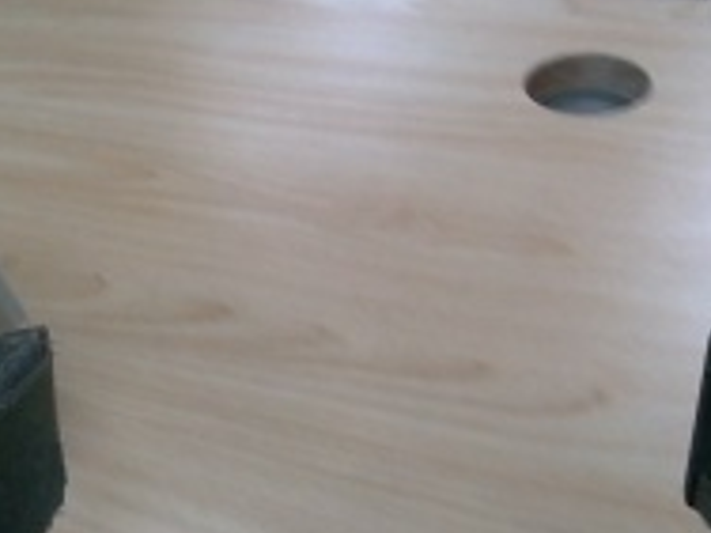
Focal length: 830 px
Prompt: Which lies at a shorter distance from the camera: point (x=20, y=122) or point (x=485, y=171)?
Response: Point (x=485, y=171)

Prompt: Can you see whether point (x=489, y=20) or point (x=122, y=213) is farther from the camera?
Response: Point (x=489, y=20)

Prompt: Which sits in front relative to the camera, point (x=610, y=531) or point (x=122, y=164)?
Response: Point (x=610, y=531)

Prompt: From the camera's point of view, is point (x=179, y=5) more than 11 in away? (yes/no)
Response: Yes

